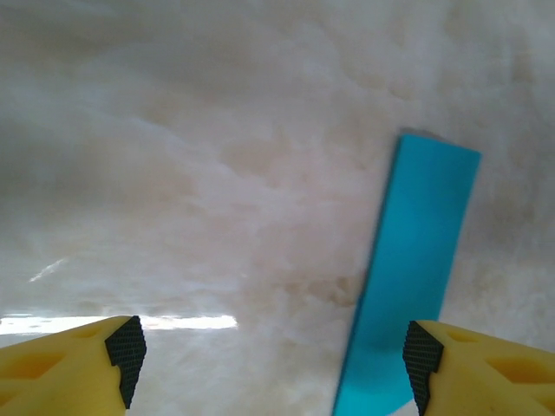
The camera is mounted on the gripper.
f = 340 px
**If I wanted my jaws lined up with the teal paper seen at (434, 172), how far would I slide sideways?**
10.4 cm right

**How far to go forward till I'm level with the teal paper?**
approximately 14.0 cm

